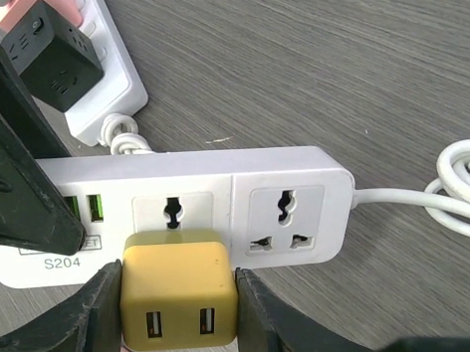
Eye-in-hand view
Suppose the black adapter gets nudged to the left in the picture; would it end up more centred? No
To list the black adapter after the yellow plug when naming things across the image from one edge to the other, which edge, right or left, do you begin at? Right
In a mirrored copy of this image, which would be further right, the yellow plug or the white power strip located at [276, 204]? The yellow plug
To drag a selection box from the center of the black adapter to the center of the yellow plug in top-origin pixel coordinates, would the y displacement be negative or positive? Positive
Suppose someone insists the black adapter is not farther from the camera than the yellow plug. Are they wrong or right? Wrong
